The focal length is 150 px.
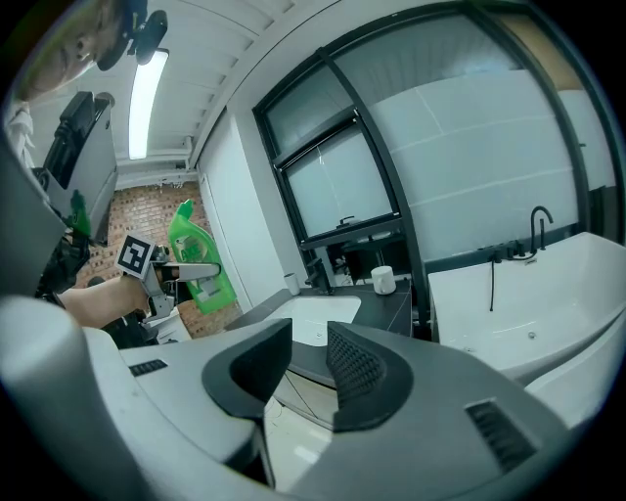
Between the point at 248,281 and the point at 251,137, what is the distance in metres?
1.558

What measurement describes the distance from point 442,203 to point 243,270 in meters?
1.988

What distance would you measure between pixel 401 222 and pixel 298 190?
922 mm

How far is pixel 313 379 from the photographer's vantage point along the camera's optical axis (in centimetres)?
32.0

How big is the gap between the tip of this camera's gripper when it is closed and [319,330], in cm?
44.0

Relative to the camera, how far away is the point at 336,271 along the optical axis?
4.769 feet

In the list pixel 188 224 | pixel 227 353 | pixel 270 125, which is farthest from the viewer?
pixel 270 125

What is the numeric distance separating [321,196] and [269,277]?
881 mm

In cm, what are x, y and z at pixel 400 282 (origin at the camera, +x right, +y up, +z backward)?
(38.4, -14.2, -56.4)

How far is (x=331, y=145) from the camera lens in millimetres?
1029

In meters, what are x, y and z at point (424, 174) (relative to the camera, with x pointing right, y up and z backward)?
(0.747, 0.490, -0.767)

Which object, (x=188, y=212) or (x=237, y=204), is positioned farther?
(x=237, y=204)

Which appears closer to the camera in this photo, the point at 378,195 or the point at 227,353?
the point at 227,353

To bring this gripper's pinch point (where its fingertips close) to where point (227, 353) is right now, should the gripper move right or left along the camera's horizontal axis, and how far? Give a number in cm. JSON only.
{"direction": "left", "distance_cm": 3.3}

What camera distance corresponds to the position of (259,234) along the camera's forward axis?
1.258m

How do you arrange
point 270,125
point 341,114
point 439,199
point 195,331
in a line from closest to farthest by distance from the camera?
point 439,199 < point 341,114 < point 270,125 < point 195,331

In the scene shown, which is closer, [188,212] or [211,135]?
[188,212]

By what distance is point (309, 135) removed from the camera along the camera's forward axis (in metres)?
1.011

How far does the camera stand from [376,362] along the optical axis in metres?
0.061

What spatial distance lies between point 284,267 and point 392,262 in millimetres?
895

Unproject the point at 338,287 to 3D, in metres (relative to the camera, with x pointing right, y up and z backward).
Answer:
(0.149, -0.200, -0.751)

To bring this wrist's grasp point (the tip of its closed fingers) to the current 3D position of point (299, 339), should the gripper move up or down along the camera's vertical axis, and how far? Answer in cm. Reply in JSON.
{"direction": "down", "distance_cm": 25.3}

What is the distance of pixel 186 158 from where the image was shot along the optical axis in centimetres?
146.7

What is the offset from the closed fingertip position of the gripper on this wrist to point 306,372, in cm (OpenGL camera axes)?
(-0.3, -26.4, -20.8)

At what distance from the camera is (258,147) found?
1.236m

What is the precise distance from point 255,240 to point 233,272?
87.3cm

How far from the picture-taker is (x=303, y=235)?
1397 millimetres
